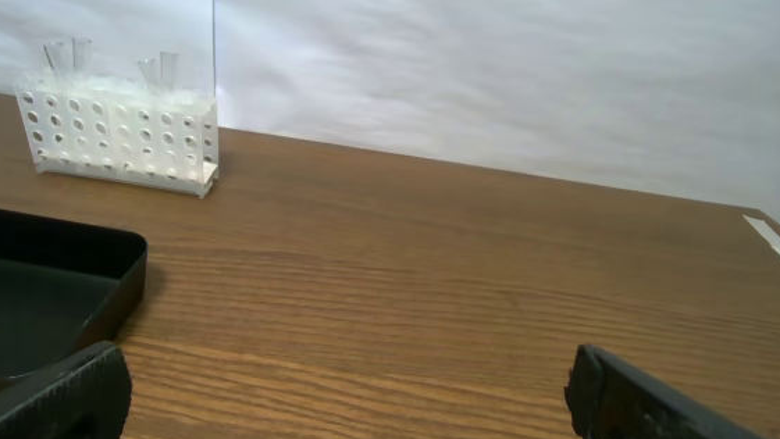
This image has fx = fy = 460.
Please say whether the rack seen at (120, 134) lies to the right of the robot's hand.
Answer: No.
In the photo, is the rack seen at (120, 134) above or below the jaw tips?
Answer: Above.
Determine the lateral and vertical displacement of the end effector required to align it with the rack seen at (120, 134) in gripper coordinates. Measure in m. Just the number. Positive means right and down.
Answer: (-0.23, 0.05)
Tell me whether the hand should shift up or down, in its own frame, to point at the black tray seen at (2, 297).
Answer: down
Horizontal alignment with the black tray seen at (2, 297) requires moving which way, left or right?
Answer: left
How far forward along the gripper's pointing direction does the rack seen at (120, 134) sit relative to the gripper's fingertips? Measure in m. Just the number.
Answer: 0.36
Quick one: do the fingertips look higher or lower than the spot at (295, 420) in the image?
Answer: Higher.
